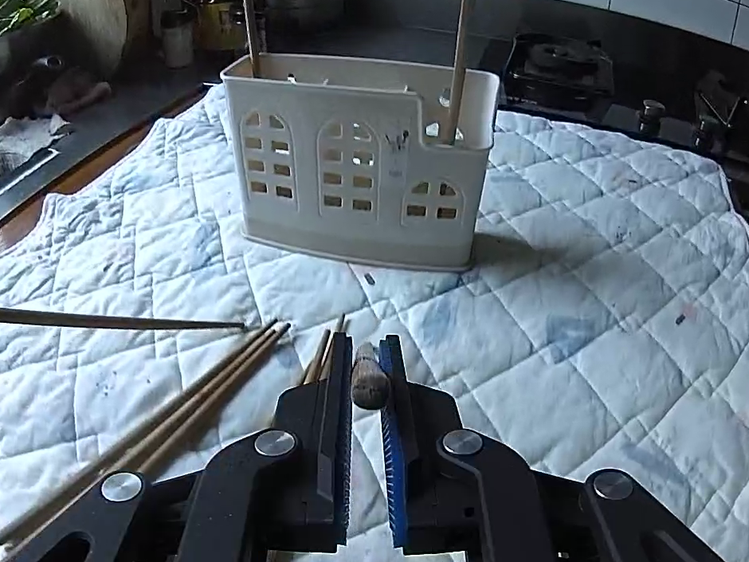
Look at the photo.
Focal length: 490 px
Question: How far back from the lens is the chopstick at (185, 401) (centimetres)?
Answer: 27.3 centimetres.

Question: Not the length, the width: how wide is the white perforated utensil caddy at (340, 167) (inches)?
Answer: 7.3 inches.

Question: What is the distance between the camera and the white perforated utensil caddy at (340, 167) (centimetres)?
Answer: 34.2 centimetres.

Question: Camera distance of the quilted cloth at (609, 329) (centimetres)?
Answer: 32.4 centimetres.

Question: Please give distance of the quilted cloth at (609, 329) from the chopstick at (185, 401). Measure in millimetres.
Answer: 297 millimetres.

